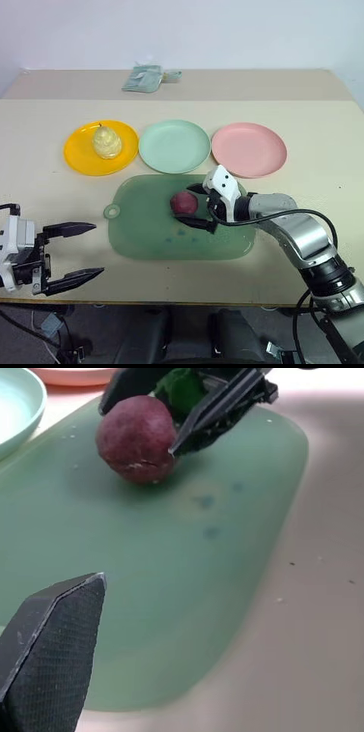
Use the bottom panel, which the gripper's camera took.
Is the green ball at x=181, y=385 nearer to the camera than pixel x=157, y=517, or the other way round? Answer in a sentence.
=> The nearer to the camera, of pixel x=157, y=517 and the green ball at x=181, y=385, is pixel x=157, y=517.
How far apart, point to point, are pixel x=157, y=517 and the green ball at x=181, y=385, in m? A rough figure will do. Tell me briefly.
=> Straight-line distance, pixel x=157, y=517 to the green ball at x=181, y=385: 0.11 m.
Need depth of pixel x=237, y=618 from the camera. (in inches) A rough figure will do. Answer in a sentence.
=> Relative to the camera, pixel x=237, y=618 sits at a depth of 8 in.
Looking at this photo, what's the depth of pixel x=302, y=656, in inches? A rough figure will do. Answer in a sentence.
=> Measured from the camera, pixel x=302, y=656 is 7 in away.
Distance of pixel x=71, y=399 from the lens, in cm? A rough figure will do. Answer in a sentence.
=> The z-distance from the camera to pixel x=71, y=399 is 37 cm.
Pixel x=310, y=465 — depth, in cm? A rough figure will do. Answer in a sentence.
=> The camera sees pixel x=310, y=465 at a depth of 30 cm.
